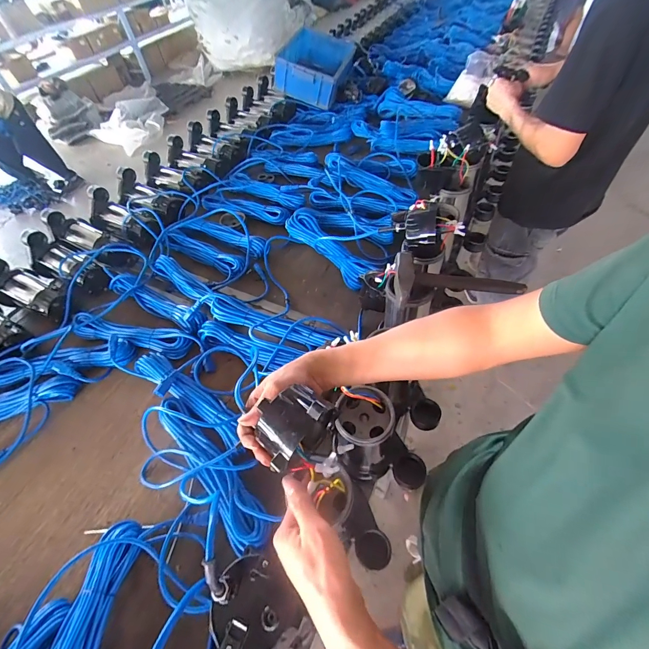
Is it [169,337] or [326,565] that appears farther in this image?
[169,337]

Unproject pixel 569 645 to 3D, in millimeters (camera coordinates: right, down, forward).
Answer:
(182, 239, 264)

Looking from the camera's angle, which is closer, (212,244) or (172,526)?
(172,526)

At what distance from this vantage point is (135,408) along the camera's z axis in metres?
0.747

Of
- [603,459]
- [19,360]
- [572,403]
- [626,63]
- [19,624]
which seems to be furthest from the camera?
[19,360]

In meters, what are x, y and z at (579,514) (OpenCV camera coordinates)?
(0.204, 0.152, 0.282)

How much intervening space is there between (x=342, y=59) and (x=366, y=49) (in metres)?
0.461

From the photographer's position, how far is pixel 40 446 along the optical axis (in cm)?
74.0

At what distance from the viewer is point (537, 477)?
1.106 feet

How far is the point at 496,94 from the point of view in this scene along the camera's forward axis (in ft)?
3.382

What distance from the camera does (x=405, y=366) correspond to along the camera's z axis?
458 mm

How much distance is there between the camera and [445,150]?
0.861 metres

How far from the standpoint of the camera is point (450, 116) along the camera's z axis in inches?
57.33

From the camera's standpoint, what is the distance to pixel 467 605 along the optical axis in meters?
0.360

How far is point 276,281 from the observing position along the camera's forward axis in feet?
3.138

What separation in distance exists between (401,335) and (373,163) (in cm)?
100.8

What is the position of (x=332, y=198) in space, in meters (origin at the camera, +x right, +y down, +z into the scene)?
(0.025, -0.446, 1.169)

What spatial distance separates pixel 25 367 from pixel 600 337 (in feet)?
3.747

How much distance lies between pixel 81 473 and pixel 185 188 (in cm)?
97.4

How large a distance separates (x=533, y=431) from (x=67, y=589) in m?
0.784

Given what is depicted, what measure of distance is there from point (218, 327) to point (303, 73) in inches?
55.94

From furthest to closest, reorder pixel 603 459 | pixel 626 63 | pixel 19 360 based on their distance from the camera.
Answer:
pixel 19 360
pixel 626 63
pixel 603 459
